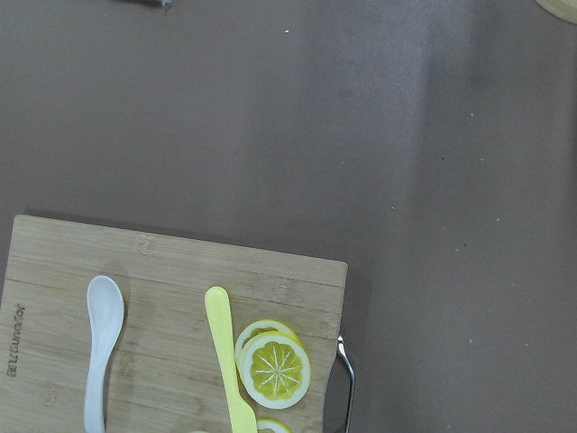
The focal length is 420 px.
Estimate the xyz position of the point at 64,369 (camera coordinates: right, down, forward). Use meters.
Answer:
(-0.213, 0.146, 0.393)

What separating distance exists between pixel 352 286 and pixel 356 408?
0.105 metres

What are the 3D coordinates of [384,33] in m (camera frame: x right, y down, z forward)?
(0.085, -0.163, 0.374)

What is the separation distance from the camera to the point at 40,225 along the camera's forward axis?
0.407 m

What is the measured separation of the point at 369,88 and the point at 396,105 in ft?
0.093

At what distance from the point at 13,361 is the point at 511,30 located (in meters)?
0.549

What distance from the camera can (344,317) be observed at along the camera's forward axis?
36.7 cm

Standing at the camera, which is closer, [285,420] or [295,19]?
[285,420]

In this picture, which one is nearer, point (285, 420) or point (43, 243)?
point (285, 420)

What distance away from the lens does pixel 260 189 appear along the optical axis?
0.386 m

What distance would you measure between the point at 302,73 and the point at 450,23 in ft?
0.445

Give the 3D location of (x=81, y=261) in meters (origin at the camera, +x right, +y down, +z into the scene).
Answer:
(-0.198, 0.044, 0.397)

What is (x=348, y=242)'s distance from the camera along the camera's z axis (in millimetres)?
370

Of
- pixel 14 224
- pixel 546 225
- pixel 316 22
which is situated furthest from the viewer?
pixel 14 224

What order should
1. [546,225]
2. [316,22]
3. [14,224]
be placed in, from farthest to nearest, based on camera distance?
[14,224], [316,22], [546,225]

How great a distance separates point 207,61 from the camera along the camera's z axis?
0.402 m

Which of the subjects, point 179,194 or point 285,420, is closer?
point 285,420

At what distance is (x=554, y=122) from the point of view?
13.57 inches

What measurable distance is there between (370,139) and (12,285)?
0.373 meters

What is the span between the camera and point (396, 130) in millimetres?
367

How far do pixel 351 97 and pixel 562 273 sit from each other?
22.9cm

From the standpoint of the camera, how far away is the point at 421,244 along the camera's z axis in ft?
1.176

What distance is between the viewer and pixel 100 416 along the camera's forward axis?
376 mm
